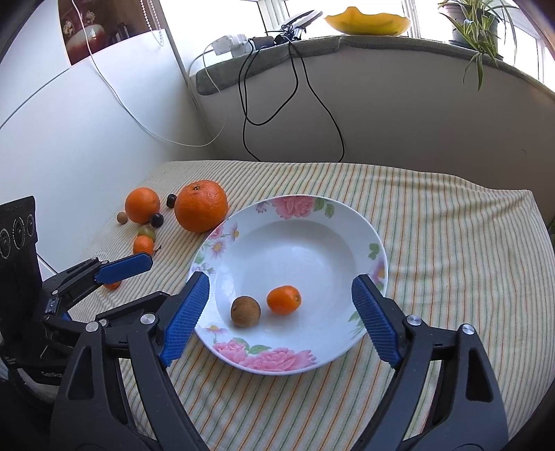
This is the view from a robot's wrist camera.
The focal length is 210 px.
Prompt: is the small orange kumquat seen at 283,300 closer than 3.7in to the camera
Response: no

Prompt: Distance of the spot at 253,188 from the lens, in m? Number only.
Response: 0.317

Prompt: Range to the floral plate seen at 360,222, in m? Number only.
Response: 0.186

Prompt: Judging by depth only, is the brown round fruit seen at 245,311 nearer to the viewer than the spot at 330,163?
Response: yes

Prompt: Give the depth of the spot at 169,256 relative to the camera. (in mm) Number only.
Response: 266

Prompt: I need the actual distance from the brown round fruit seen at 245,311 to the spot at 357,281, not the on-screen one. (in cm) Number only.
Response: 9.6

